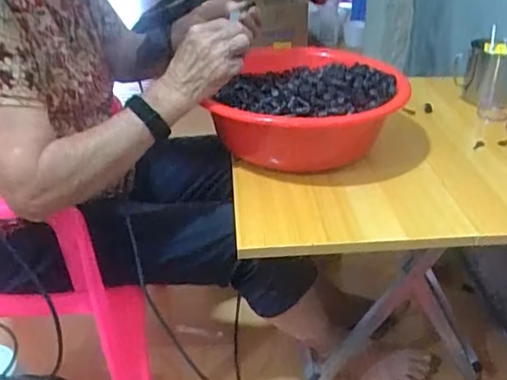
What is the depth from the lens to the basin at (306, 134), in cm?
84.9
